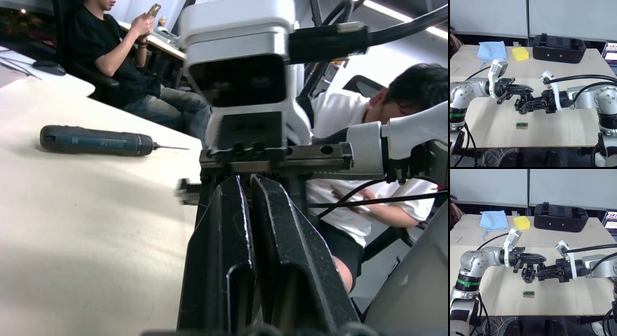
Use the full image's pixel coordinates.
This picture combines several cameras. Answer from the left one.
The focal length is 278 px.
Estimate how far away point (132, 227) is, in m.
0.333
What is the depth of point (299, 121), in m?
0.165
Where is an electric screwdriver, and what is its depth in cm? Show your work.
Pixel: (95, 140)
Opposite edges: (113, 154), (114, 131)
Size in pixels = √((114 − 113)² + (154 − 131)²) = 23 px
True size ≈ 3.7 cm
Depth = focal length × true size ÷ size in pixels = 278 × 3.7 ÷ 23 = 44.7 cm
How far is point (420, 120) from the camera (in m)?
0.258
